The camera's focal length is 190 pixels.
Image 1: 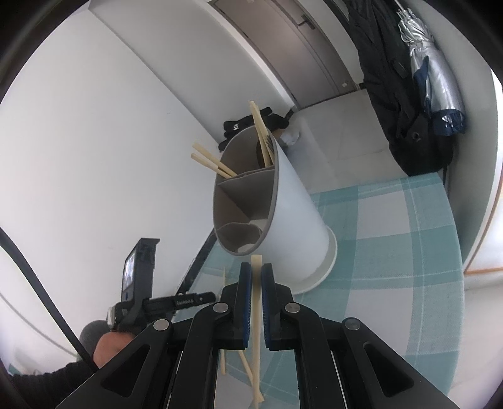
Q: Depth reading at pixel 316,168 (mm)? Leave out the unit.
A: 1133
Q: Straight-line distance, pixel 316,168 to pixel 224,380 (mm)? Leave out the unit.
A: 1157
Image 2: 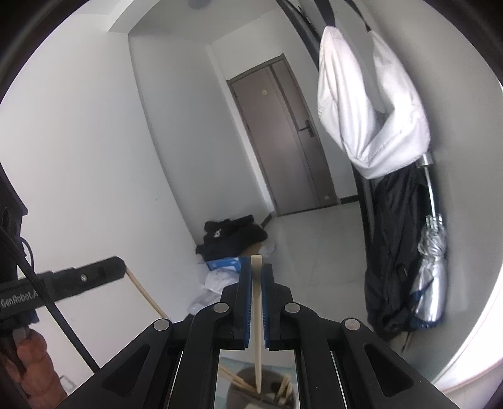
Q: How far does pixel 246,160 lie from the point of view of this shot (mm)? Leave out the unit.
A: 2321
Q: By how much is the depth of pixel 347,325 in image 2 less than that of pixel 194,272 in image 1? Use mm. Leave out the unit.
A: 1056
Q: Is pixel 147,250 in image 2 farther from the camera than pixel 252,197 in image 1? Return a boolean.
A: True
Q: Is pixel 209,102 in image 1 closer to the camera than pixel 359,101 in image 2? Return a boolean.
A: False
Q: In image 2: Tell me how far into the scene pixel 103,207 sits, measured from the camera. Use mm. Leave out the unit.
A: 798
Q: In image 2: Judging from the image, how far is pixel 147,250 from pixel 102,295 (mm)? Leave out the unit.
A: 393
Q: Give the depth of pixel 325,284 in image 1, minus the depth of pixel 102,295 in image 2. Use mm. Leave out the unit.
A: -481
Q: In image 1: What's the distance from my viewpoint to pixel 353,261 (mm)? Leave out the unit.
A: 210
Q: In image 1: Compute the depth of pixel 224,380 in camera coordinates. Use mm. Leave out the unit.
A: 186
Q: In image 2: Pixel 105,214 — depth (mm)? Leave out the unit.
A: 804
